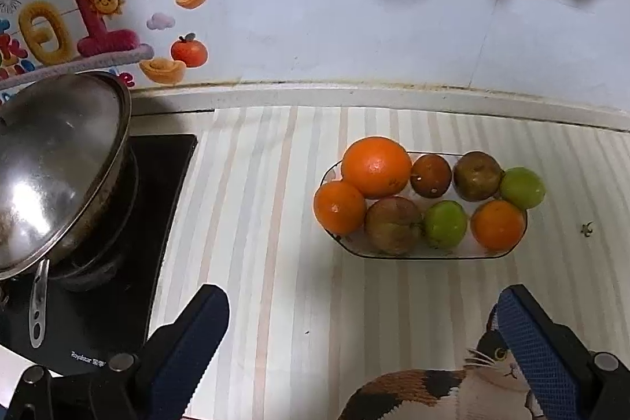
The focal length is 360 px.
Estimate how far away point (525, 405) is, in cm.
32.5
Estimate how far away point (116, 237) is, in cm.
37.0
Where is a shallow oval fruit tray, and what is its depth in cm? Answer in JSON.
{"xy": [357, 242], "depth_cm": 41.4}
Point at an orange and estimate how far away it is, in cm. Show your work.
Pixel: (376, 163)
Edge pixels: (351, 145), (403, 188)
Size in the image = sqrt((403 - 351)**2 + (188 - 145)**2) = 67 px
True size ~ 8.2 cm
Depth = focal length * true size / size in the image = 360 * 8.2 / 67 = 44.1 cm
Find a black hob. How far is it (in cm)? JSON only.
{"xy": [93, 325], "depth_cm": 33.9}
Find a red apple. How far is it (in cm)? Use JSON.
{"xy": [190, 51], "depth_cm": 47.4}
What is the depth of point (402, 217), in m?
0.386
